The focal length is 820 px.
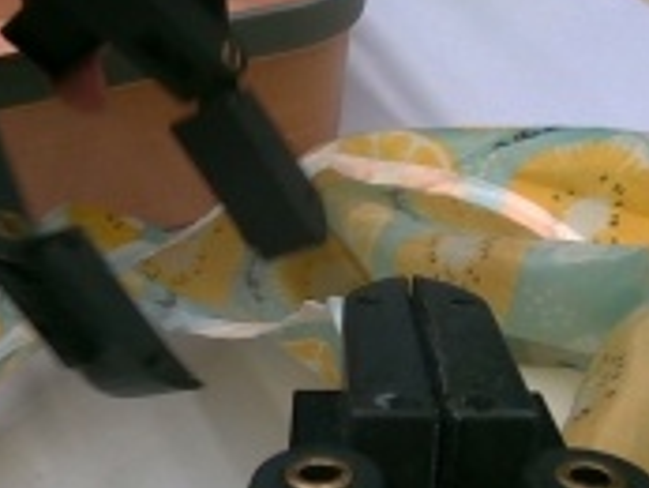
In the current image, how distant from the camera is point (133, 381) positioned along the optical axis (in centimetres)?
15.9

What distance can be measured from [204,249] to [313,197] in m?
0.056

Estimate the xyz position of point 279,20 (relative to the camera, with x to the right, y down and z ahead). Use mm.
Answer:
(-14, -70, 259)

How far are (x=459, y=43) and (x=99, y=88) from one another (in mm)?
232

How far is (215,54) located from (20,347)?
0.128 metres

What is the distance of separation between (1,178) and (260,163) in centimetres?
6.6

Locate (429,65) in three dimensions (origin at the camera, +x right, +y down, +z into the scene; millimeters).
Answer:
(51, -86, 399)

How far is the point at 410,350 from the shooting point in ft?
0.287

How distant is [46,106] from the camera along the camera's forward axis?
242 mm

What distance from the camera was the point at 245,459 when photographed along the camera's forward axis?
9.50 inches

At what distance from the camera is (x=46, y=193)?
0.262 meters

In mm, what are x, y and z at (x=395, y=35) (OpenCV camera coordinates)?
(36, -105, 417)

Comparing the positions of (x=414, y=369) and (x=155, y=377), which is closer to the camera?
(x=414, y=369)

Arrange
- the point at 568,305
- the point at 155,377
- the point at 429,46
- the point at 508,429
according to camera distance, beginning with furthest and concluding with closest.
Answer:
1. the point at 429,46
2. the point at 568,305
3. the point at 155,377
4. the point at 508,429

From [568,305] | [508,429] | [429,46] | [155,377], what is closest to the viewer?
[508,429]

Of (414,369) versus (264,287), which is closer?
(414,369)

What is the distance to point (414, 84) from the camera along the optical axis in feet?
1.269

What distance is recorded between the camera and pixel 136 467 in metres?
0.241

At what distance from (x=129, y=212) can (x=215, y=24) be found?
0.109 meters

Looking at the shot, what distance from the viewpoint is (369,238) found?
0.252 m

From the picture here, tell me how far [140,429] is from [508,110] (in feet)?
0.723

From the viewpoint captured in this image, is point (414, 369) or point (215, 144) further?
point (215, 144)

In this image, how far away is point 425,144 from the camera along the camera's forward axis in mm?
268
